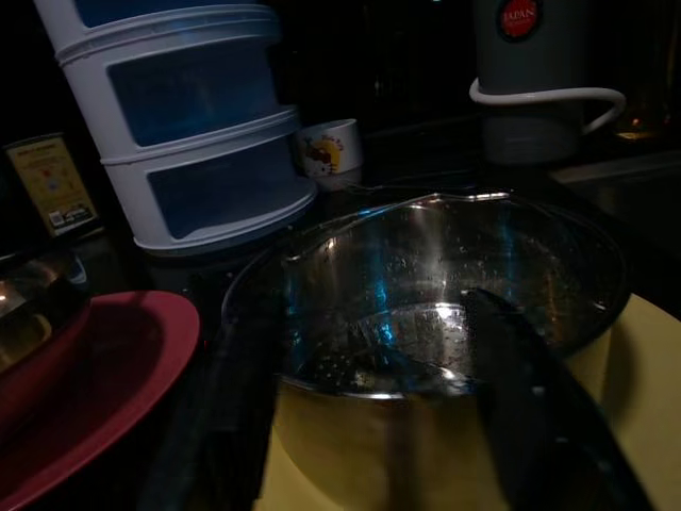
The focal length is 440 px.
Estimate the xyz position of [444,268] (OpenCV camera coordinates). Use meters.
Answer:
(0.049, 0.011, 0.221)

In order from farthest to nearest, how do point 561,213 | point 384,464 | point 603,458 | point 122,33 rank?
point 122,33 → point 561,213 → point 384,464 → point 603,458

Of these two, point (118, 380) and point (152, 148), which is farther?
point (152, 148)

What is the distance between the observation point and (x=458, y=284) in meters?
0.22

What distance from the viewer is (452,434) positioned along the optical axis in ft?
0.36

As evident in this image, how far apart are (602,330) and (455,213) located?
12.7 centimetres

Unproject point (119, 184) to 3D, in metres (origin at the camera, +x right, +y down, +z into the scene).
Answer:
(-0.239, -0.066, 0.451)

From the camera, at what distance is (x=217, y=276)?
404 mm

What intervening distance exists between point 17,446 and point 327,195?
40.6 cm

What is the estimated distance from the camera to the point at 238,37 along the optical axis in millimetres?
418

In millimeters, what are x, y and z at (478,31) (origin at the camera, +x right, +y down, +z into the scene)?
(146, -243, 488)

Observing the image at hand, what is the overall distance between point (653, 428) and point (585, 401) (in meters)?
0.12

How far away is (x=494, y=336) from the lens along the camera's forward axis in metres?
0.09

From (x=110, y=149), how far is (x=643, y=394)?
47.1 centimetres

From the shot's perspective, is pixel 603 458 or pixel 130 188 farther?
pixel 130 188

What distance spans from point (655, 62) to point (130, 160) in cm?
56.9

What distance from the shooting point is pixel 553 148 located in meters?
0.50

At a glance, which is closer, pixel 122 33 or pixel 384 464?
pixel 384 464

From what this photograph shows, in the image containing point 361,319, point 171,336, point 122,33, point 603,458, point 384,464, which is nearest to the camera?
point 603,458

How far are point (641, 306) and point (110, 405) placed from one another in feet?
0.93

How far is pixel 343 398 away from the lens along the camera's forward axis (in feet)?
0.37

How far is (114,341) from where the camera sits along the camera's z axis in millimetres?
303

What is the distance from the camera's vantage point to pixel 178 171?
0.46 metres
